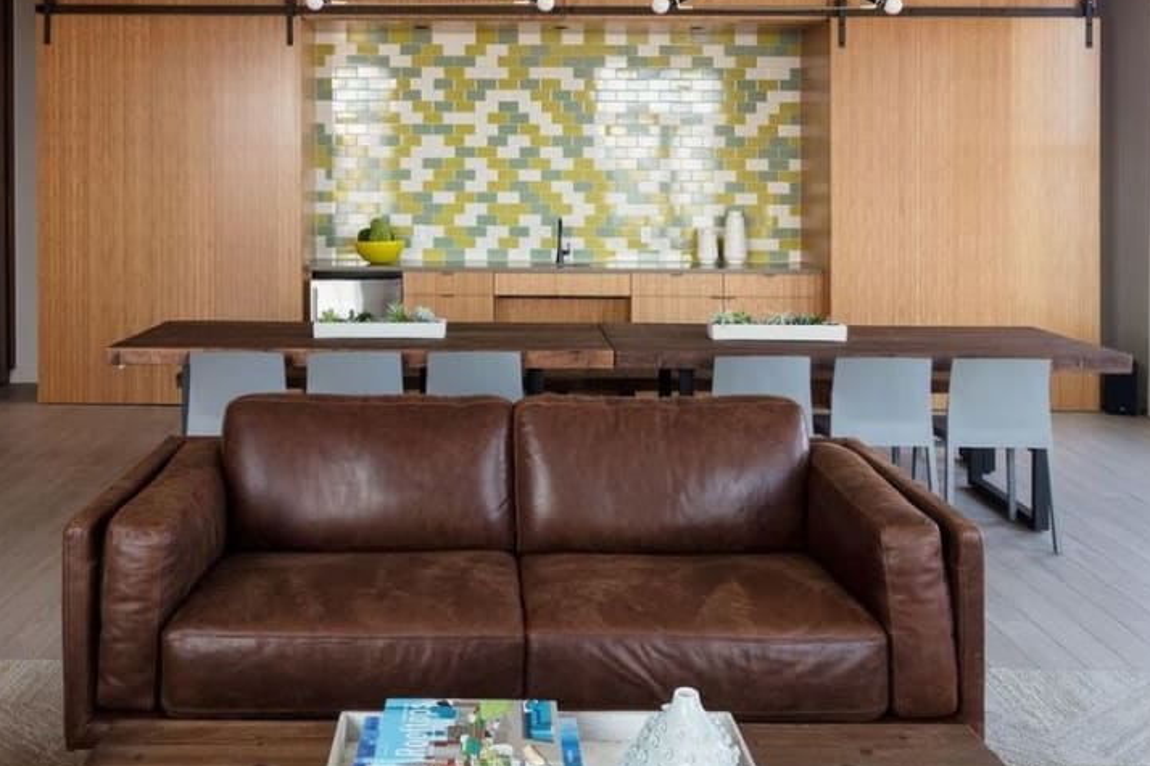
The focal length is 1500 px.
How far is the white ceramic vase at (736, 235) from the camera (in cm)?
914.1
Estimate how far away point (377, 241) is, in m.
7.953
